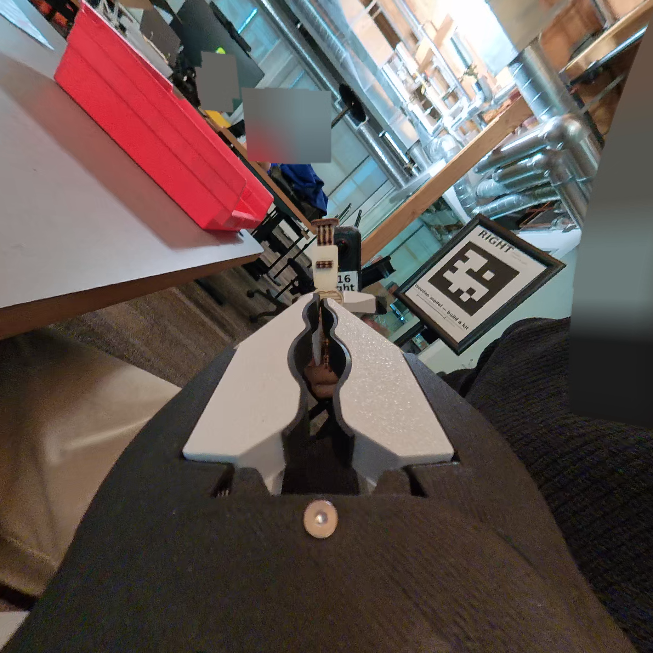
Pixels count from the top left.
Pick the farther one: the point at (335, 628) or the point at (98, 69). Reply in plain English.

The point at (98, 69), I'd say.

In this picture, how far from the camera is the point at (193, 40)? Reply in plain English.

The depth is 4739 millimeters.

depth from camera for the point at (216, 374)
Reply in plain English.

About 86 millimeters.

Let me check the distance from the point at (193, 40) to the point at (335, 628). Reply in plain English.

About 7103 millimeters, straight-line.

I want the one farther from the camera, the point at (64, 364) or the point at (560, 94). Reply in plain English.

The point at (560, 94) is more distant.

